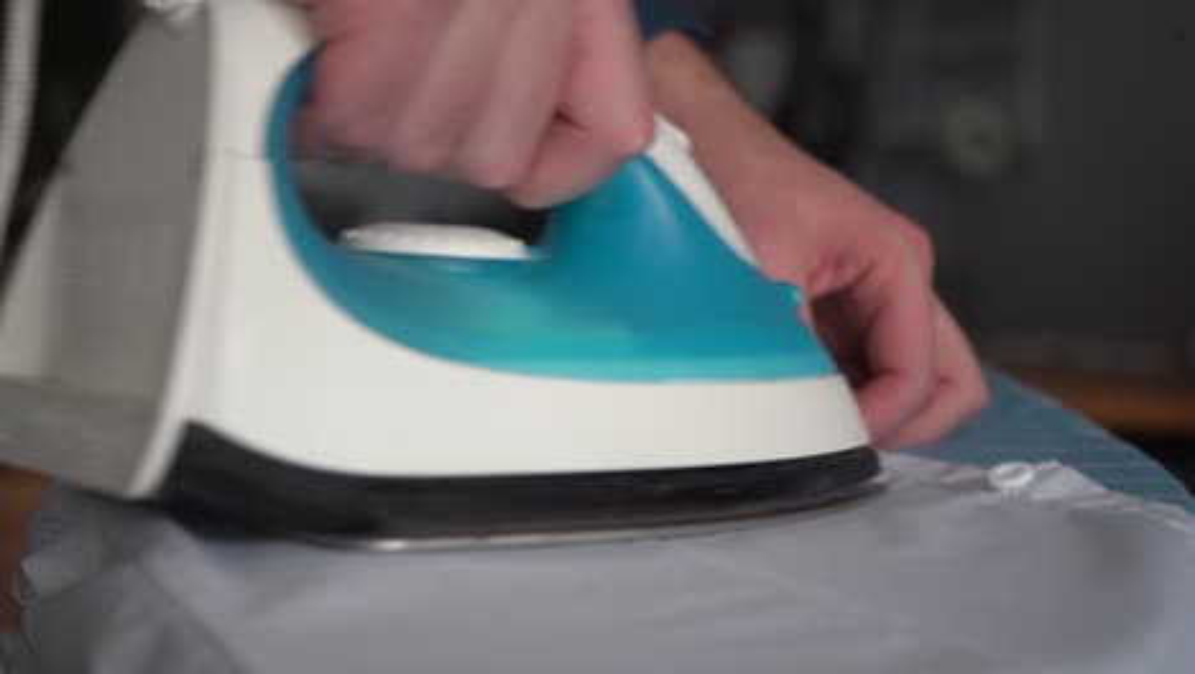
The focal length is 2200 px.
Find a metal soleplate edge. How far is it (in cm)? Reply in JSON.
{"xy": [494, 501], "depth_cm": 63.1}
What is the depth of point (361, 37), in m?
0.615
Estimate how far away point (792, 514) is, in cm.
69.4
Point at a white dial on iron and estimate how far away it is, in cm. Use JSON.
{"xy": [435, 241], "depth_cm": 70.4}
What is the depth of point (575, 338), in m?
0.672
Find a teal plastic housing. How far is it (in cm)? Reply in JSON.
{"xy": [568, 289], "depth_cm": 70.2}
